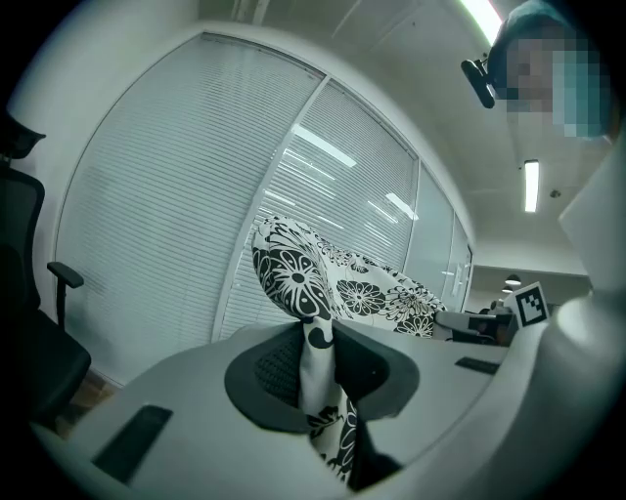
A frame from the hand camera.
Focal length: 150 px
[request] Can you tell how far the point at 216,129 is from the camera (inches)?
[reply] Around 12.7 inches.
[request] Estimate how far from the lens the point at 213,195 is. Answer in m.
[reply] It's 0.377 meters away.
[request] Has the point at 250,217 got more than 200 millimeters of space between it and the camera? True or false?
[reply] True.
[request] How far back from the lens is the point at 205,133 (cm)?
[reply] Roughly 31.4 centimeters from the viewpoint.
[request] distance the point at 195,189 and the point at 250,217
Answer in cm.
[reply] approx 19.3 centimeters
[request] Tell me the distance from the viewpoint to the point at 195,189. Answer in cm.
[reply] Depth: 35.1 centimeters.
